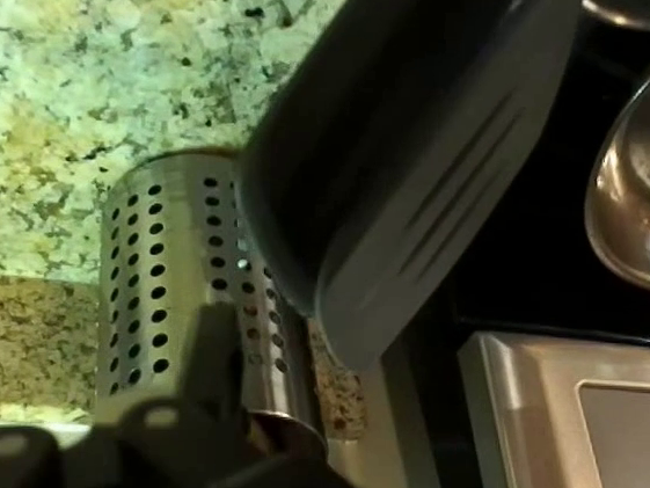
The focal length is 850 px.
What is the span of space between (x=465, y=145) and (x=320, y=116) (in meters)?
0.039

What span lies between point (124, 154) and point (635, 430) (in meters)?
0.334

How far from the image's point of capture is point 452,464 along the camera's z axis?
1.595ft

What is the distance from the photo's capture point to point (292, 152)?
16.6 cm

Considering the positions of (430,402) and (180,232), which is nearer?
(180,232)

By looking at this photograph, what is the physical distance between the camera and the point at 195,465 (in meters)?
0.104

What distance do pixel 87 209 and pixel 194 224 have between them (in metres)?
0.102

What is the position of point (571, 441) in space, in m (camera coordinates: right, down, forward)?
(0.133, 0.107, 0.458)

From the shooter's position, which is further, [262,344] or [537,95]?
[262,344]

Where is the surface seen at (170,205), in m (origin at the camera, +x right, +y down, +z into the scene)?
(-0.086, -0.021, 0.476)

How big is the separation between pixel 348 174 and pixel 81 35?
311mm

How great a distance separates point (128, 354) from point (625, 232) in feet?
1.008

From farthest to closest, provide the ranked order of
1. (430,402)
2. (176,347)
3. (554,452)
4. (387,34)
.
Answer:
(430,402)
(554,452)
(176,347)
(387,34)

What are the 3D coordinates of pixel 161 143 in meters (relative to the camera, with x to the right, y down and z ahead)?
(-0.096, -0.059, 0.500)

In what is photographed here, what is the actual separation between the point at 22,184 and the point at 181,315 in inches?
6.10

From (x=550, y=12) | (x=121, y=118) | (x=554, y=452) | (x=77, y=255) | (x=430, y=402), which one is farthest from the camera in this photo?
(x=77, y=255)

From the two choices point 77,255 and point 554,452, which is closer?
point 554,452

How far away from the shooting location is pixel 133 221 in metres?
0.478

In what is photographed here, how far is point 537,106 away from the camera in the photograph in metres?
0.225

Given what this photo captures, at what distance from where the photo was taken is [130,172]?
20.04 inches

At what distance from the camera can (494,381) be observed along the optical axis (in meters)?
0.471

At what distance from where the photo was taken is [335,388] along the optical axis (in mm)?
605

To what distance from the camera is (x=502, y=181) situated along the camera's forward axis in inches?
9.24
